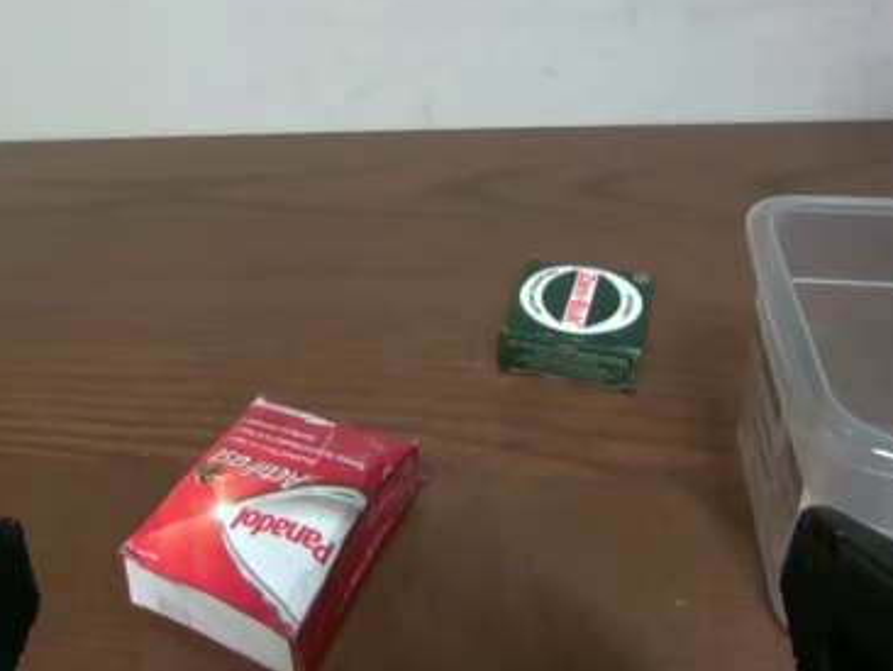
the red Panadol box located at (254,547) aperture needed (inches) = 2.8
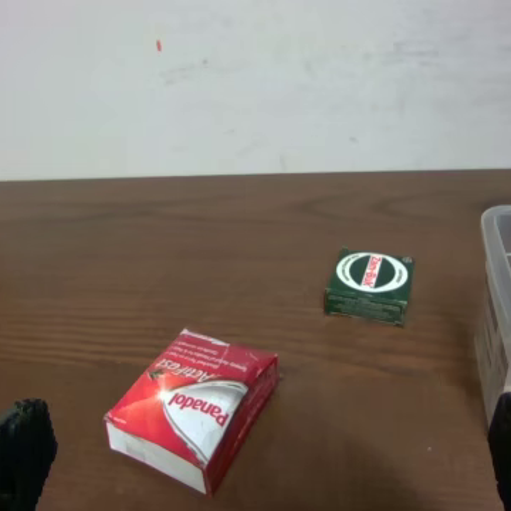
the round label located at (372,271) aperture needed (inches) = 2.2
